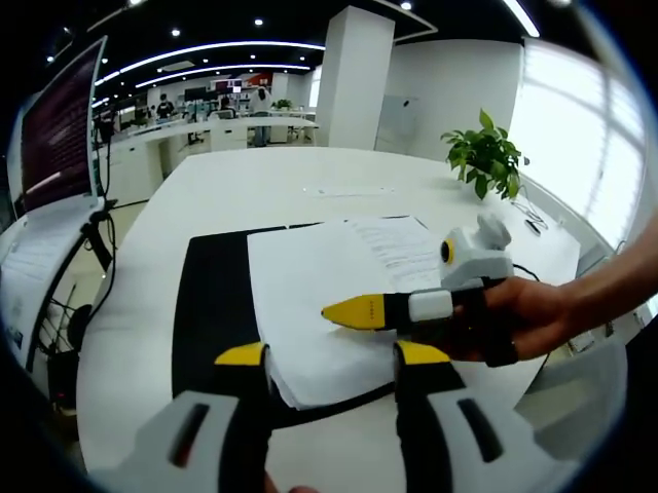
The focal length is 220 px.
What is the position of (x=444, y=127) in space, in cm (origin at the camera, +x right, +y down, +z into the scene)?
(147.9, -155.3, 224.0)

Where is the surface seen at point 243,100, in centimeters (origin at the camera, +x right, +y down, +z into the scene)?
(-193.8, -321.8, 366.9)

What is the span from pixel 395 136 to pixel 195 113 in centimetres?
476.1

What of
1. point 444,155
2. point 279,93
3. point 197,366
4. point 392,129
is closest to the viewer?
point 197,366

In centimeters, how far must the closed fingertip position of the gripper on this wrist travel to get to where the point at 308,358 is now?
10.8

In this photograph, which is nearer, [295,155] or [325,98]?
[295,155]

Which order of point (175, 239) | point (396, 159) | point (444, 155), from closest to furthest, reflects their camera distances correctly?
point (175, 239)
point (396, 159)
point (444, 155)

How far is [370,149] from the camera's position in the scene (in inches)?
119.06

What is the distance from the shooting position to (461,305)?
0.151m

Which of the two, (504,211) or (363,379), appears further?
(504,211)

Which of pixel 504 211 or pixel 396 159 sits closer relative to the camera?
pixel 504 211

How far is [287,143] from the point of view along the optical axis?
14.715 ft

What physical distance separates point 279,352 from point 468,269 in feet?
0.666

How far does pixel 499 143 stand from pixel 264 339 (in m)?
1.020

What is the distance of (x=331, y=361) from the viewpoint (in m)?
0.203

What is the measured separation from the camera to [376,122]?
276.2cm

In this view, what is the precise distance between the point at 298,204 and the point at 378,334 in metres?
0.341

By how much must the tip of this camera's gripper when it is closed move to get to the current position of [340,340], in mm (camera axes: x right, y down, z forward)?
(7, 45, 108)

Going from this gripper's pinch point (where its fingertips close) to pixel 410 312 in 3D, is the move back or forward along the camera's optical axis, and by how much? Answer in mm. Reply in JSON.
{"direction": "forward", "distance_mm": 36}

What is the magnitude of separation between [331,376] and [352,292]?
120 millimetres

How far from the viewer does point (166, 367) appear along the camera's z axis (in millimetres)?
158

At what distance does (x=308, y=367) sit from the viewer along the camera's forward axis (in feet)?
0.640

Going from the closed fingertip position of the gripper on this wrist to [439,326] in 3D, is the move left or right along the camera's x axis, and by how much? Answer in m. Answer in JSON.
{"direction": "right", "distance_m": 0.088}

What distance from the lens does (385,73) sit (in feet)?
7.249

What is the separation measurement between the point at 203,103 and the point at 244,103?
1357 millimetres

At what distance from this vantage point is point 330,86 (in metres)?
2.288

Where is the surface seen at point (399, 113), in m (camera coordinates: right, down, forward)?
(1.069, -2.096, 2.825)
